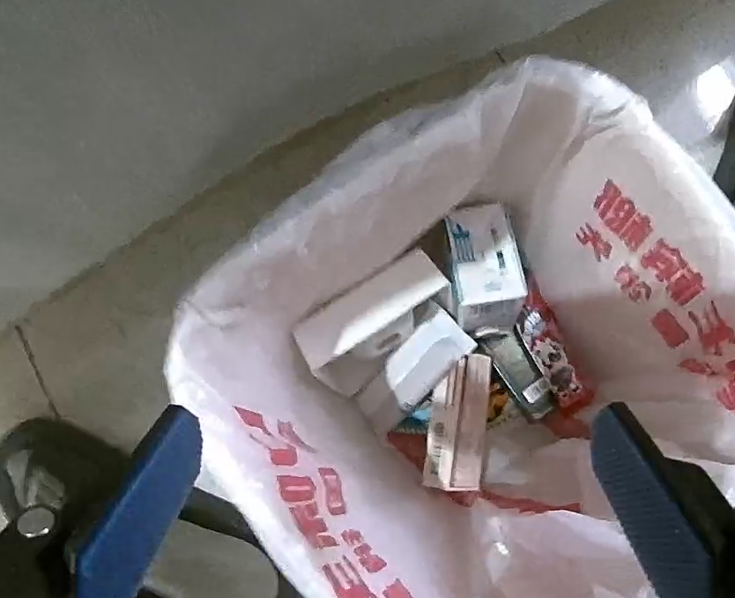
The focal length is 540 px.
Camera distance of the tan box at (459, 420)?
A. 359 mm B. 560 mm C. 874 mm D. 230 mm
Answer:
A
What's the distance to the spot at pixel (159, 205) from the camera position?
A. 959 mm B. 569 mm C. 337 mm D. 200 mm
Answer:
D
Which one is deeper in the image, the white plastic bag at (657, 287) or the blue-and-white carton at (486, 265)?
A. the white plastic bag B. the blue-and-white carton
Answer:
B
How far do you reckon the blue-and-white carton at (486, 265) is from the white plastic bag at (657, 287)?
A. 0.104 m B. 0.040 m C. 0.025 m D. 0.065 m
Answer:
A
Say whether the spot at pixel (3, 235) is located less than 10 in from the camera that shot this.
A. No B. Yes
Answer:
B
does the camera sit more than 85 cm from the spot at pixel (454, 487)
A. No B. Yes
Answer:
A
